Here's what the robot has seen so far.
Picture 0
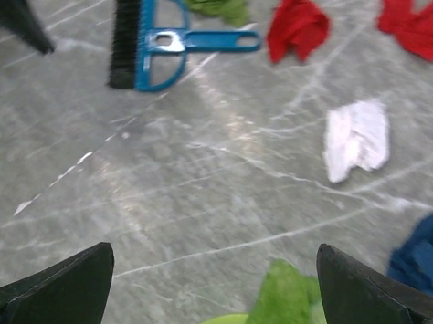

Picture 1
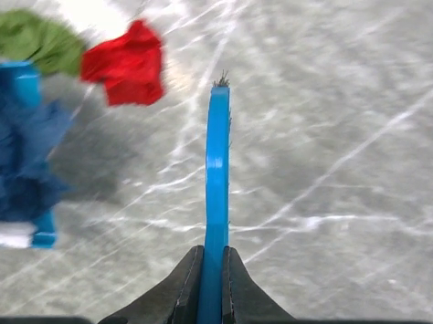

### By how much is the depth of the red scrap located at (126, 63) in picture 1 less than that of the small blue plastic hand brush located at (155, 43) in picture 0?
88 millimeters.

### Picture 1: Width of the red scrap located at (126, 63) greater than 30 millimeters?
Yes.

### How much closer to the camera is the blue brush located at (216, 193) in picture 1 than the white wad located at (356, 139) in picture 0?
196 millimeters.

